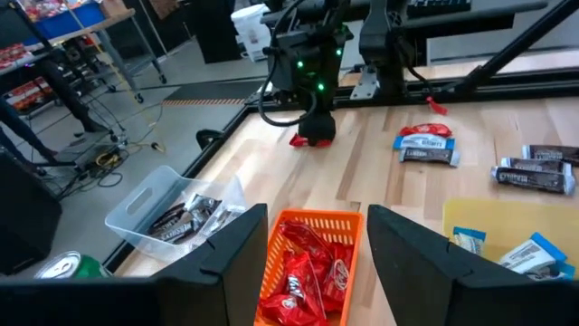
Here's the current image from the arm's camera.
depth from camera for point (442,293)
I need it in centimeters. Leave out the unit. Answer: 6.3
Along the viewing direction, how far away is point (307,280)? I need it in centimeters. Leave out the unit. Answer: 32.9
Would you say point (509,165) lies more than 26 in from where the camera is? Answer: No
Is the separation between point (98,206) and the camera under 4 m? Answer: Yes
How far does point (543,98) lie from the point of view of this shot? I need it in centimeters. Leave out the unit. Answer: 51.7
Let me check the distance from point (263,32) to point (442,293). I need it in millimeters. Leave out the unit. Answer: 4212
